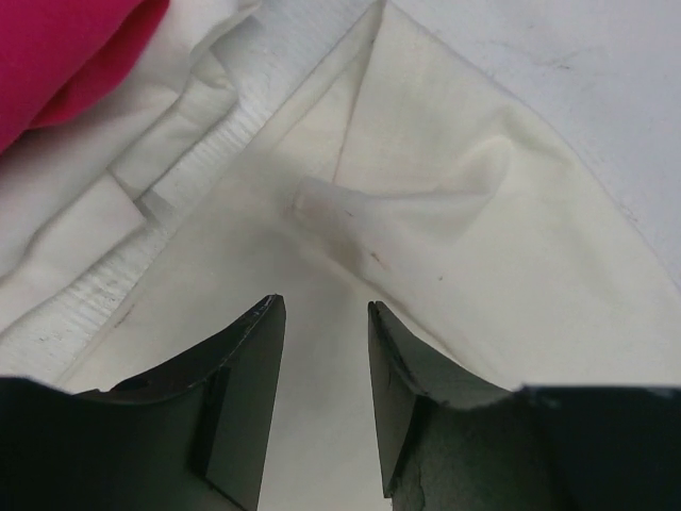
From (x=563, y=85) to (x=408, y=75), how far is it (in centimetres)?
7.9

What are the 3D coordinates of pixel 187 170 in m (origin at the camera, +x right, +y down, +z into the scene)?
(-0.058, -0.034, 0.160)

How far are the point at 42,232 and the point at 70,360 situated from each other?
0.055m

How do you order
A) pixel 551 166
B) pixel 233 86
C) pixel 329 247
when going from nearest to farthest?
pixel 233 86
pixel 329 247
pixel 551 166

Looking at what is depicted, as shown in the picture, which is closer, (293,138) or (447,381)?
(447,381)

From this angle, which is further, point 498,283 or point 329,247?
point 498,283

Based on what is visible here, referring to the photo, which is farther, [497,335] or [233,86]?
[497,335]

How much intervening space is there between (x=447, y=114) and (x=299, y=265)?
92mm

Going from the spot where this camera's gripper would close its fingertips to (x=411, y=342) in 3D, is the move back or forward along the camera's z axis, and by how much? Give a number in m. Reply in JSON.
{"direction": "back", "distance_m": 0.048}

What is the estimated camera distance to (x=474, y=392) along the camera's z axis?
2.75 inches

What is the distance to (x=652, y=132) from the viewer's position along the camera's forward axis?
0.694ft

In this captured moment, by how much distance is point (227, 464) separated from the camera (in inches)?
3.17

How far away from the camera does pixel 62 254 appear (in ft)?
0.461

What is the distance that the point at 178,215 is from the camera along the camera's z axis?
0.532 ft

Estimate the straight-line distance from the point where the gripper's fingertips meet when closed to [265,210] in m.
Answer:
0.049

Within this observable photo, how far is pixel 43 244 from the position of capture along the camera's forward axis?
0.451 feet

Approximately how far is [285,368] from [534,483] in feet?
0.527

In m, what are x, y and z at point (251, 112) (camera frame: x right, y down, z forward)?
(-0.034, -0.058, 0.163)

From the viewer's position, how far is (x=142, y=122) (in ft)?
0.445

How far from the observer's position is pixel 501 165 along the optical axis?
0.194m

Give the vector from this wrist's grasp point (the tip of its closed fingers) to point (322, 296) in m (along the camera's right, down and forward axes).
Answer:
(-0.002, -0.001, 0.033)

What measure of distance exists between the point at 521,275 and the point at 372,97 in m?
0.112

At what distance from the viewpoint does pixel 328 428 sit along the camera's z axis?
0.637 feet

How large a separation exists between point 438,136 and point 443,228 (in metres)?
0.041

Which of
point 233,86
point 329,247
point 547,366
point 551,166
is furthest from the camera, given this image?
point 547,366

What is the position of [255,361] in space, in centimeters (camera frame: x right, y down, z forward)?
(-2.1, 2.5, 10.5)

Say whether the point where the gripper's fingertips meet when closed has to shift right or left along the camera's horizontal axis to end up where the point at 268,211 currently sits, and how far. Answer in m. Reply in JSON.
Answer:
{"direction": "left", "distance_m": 0.023}
